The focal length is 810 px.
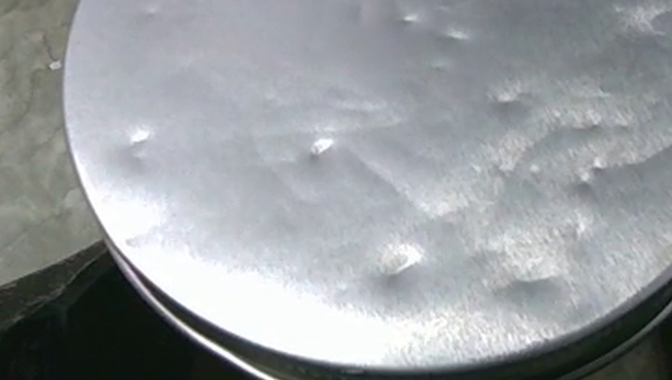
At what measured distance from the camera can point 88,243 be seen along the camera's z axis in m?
0.16

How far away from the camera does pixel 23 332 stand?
93 millimetres

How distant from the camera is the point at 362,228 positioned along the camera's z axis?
86 mm

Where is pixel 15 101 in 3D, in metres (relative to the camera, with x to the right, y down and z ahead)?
(-0.065, -0.019, 0.178)

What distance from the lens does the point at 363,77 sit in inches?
3.65

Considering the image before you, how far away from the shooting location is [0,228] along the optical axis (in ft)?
0.55

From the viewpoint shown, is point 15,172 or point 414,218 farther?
point 15,172

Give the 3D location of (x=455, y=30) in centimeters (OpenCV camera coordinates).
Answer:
(1.4, -1.9, 9.4)

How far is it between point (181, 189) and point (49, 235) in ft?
0.27

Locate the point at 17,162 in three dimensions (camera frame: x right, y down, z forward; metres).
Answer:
(-0.062, -0.006, 0.172)

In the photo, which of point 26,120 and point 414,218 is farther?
point 26,120

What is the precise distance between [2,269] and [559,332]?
119 mm

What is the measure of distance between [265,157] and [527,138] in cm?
2.9

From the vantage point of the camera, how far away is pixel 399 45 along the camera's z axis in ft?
0.31

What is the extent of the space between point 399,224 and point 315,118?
0.02 metres

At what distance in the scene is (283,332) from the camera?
0.271 feet

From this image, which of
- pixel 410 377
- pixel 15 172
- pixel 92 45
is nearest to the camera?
pixel 410 377

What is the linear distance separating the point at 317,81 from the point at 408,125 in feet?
0.04

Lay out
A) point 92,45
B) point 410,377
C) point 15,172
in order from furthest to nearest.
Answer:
point 15,172, point 92,45, point 410,377

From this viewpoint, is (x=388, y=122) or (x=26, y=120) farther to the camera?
(x=26, y=120)

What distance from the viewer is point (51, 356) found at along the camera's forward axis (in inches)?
3.81

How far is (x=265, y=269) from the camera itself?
0.09 m

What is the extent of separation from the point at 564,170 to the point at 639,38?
0.78 inches
